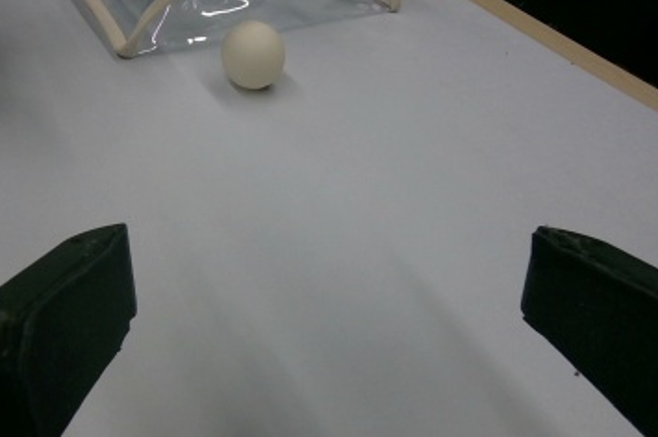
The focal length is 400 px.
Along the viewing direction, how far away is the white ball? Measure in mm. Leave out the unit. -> 235
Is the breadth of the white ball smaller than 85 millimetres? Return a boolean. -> true
